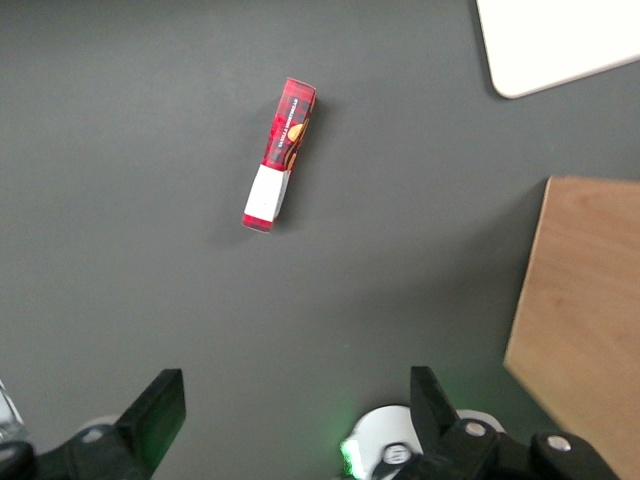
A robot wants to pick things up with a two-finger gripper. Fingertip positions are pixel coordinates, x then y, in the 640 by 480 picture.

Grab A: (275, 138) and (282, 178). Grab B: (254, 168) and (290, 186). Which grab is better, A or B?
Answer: B

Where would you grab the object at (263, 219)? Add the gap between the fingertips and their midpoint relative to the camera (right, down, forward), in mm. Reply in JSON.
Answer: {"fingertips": [[259, 151], [297, 165]], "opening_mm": 59, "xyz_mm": [-64, -127, 567]}

